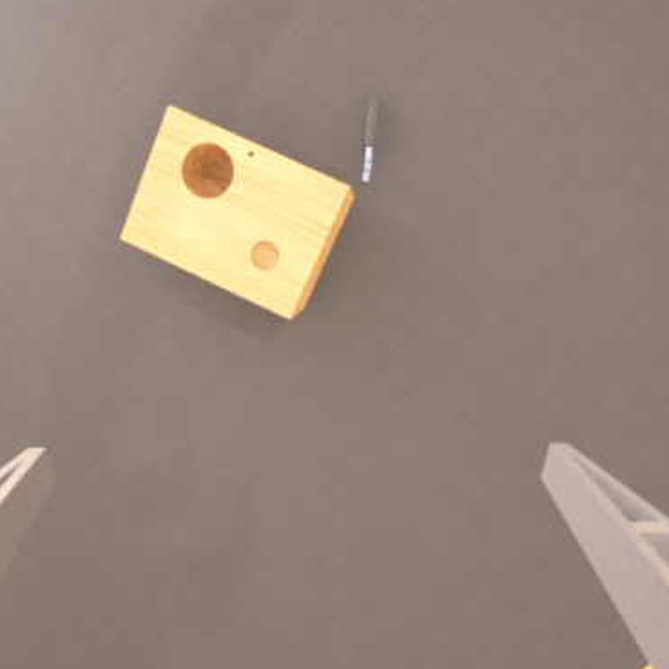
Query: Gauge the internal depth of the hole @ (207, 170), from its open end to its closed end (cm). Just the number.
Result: 4.9
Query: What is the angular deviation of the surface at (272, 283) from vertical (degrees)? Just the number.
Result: 90
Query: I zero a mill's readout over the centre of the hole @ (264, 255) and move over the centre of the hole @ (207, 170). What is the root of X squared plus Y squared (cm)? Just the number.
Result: 7.7
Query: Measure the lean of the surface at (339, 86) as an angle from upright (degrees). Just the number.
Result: 90
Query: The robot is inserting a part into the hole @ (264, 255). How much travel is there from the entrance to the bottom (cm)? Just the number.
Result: 0.9
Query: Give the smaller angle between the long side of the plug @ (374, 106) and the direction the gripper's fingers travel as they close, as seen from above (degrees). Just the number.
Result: 84
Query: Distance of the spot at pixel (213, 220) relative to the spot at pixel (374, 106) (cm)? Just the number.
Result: 16.6
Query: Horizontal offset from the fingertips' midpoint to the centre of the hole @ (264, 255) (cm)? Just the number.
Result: 7.9
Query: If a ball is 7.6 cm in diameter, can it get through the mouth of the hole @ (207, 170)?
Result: Nope.
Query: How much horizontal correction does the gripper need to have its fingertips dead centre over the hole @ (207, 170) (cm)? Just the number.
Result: 15.1
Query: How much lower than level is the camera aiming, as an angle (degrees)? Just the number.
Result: 79
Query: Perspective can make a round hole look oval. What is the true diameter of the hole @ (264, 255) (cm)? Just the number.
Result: 2.2
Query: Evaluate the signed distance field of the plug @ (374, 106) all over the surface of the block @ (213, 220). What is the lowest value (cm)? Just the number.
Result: 1.4
